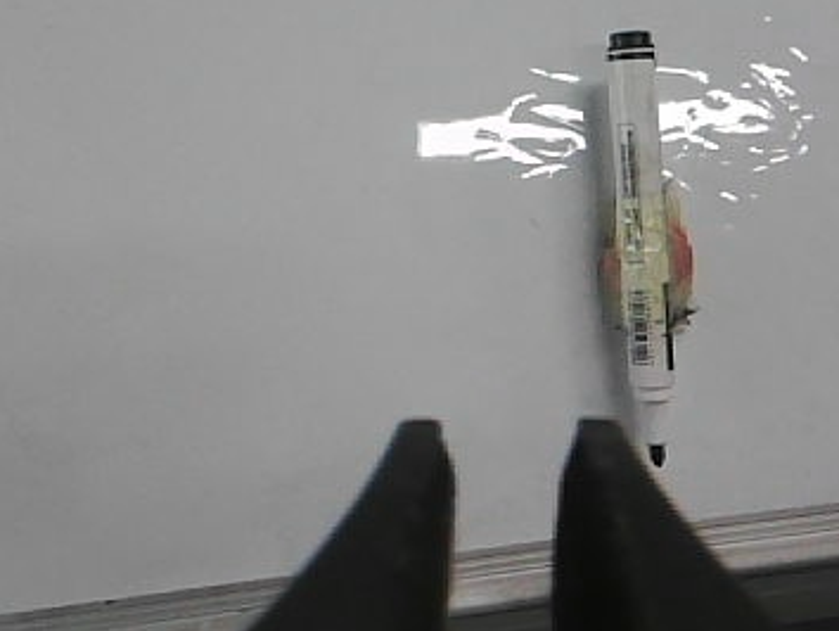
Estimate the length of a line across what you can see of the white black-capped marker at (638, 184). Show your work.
Physical span ~ 13.5 cm
Opposite edges: (630, 31), (653, 462)
Span in the image = sqrt((653 - 630)**2 + (462 - 31)**2) = 432 px
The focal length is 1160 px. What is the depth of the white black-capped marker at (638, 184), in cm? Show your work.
Distance from the camera = focal length * physical span / span in the image = 1160 * 13.5 / 432 = 36.2 cm
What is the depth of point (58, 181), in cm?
36.0
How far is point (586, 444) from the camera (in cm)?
11.0
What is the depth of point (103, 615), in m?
0.358
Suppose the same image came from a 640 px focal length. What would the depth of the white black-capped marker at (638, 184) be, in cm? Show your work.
Distance from the camera = focal length * physical span / span in the image = 640 * 13.5 / 432 = 20.0 cm
